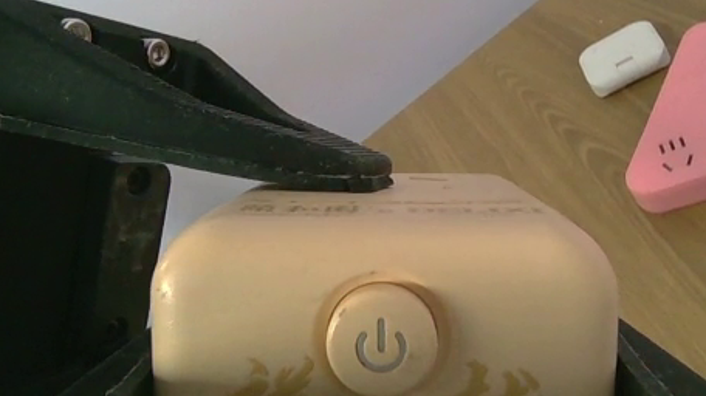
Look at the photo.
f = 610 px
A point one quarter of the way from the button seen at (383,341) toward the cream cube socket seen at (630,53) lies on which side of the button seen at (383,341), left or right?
Right.
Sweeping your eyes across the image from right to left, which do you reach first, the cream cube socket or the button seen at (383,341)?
The cream cube socket.
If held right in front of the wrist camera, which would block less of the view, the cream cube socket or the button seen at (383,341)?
The button.
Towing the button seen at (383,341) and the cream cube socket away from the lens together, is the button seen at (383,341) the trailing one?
Yes.
